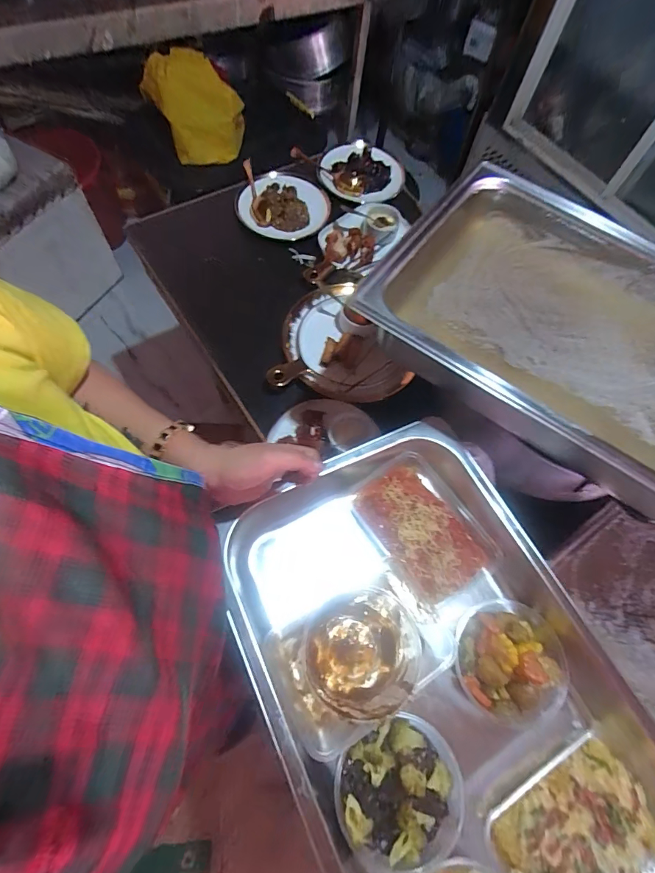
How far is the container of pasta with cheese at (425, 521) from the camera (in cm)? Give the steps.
Endpoints: (374, 474), (467, 585)
Real size ~ 17.5 cm
Size in the image = sqrt((467 - 374)**2 + (585 - 474)**2) = 145 px
Focal length ~ 420 px
Depth = focal length * real size / size in the image = 420 * 17.5 / 145 = 50.7 cm
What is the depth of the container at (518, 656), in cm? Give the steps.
Endpoints: (511, 600), (511, 726)
Real size ~ 13.8 cm
Size in the image = 726 - 600 = 126 px
Depth = focal length * real size / size in the image = 420 * 13.8 / 126 = 46.0 cm
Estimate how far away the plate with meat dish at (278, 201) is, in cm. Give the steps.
Endpoints: (235, 206), (331, 206)
Real size ~ 21.3 cm
Size in the image = 331 - 235 = 96 px
Depth = focal length * real size / size in the image = 420 * 21.3 / 96 = 93.2 cm
